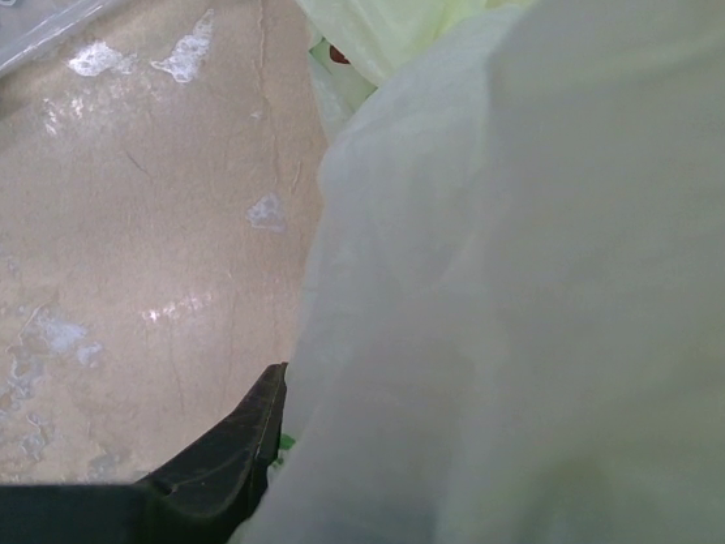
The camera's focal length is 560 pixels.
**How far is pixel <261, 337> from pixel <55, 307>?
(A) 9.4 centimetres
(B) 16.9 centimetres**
(A)

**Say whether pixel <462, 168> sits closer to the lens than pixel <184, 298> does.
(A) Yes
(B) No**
(A)

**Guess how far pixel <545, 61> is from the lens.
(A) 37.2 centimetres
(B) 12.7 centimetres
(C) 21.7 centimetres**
(C)

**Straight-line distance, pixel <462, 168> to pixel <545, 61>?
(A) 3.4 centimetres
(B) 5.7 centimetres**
(B)

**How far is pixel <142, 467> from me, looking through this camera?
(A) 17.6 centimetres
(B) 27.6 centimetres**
(B)

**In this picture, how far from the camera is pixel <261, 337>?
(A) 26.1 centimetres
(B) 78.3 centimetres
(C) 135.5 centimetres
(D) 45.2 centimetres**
(A)

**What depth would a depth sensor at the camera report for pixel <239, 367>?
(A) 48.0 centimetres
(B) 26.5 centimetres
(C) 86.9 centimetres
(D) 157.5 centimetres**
(B)

